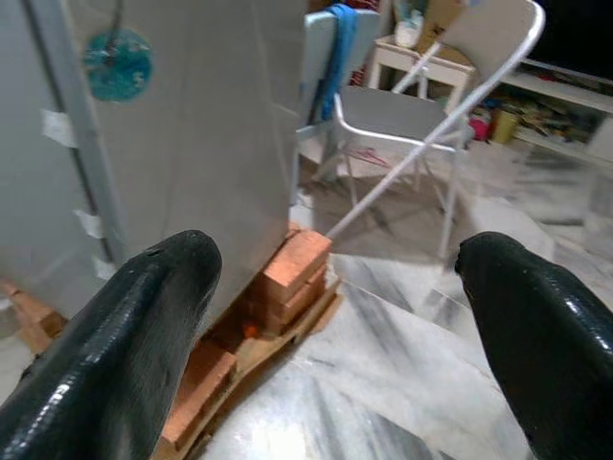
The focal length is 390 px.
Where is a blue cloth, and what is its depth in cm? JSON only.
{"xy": [337, 43], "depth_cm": 109.6}
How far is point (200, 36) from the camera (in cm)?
44.3
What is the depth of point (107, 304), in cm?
6.3
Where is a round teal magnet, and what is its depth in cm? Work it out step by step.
Pixel: (116, 63)
Edges: (110, 29), (129, 101)
Size in pixels = sqrt((129 - 110)^2 + (101 - 29)^2) = 74 px
Actual size ≈ 6.5 cm
Distance from the camera = focal length * actual size / size in pixels = 390 * 6.5 / 74 = 34.3 cm
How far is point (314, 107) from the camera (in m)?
1.22
